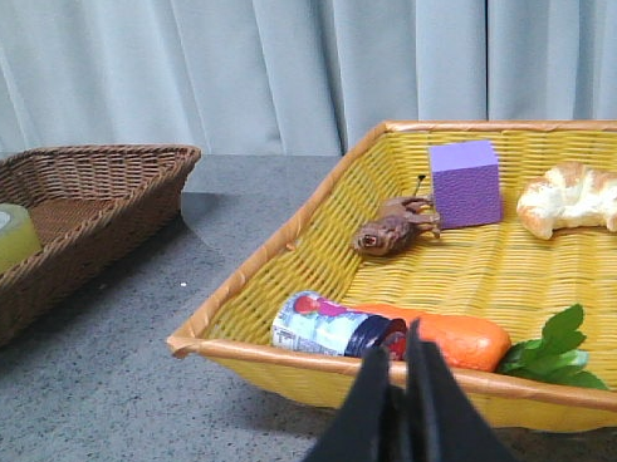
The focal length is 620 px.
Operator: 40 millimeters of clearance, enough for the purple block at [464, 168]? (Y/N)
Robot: N
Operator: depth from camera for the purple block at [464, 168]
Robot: 54.0 centimeters from the camera.
